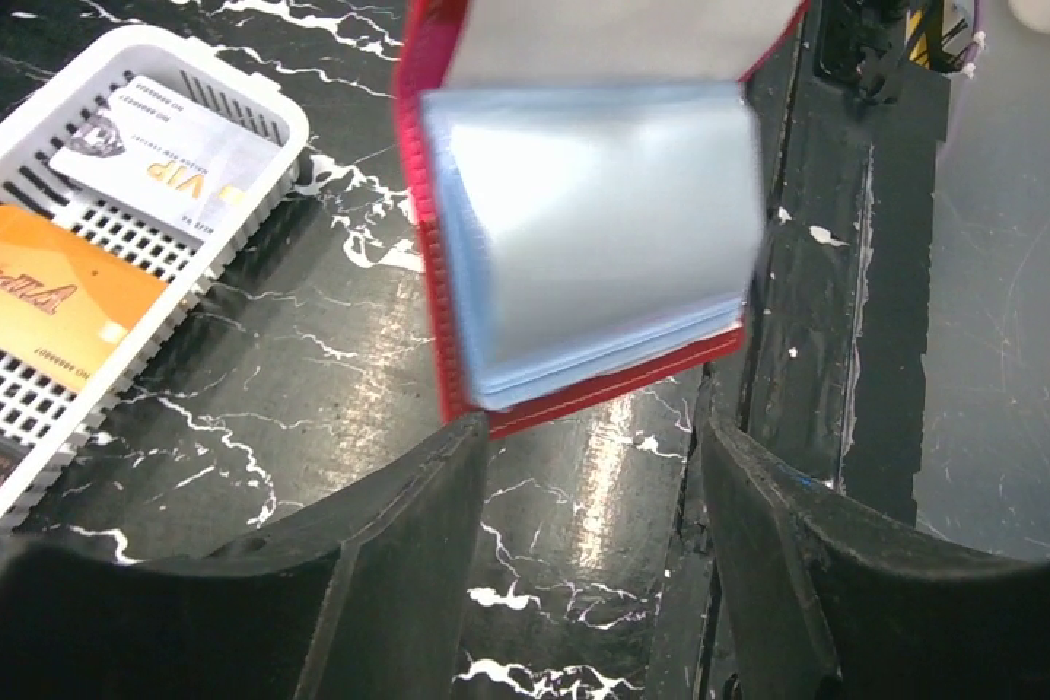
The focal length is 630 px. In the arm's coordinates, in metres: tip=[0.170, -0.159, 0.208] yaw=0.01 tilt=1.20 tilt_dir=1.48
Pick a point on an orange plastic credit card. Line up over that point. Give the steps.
Orange plastic credit card: at (54, 308)
Going straight down, the gripper lands at: (499, 499)
Gap right in the picture ≈ -0.205 m
Gap up in the picture ≈ 0.076 m
Picture right, in the arm's axes = (cos(yaw), sin(yaw)) = (cos(0.01), sin(0.01)) = (1.000, 0.010)
Picture up, in the arm's axes = (-sin(yaw), cos(yaw)) = (-0.010, 1.000)
Move = gap right · picture right + gap up · picture up = -0.205 · (1.000, 0.010) + 0.076 · (-0.010, 1.000) = (-0.206, 0.074) m
Goal = tip + move = (0.170, -0.159) + (-0.206, 0.074) = (-0.036, -0.085) m
Length of the move = √((-0.206)² + 0.074²) = 0.219 m
Already lined up (within 0.02 m)? 0.219 ≥ 0.02, so no
